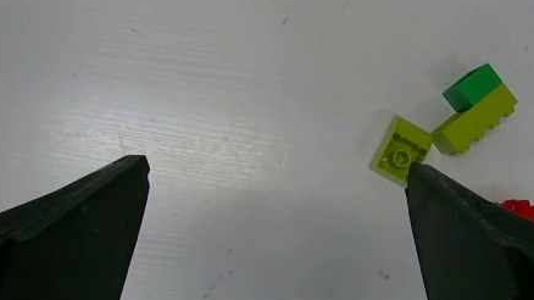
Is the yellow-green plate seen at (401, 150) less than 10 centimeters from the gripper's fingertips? Nope
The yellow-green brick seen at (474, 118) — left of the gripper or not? Nope
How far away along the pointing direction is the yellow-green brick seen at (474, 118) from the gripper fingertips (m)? About 0.145 meters.
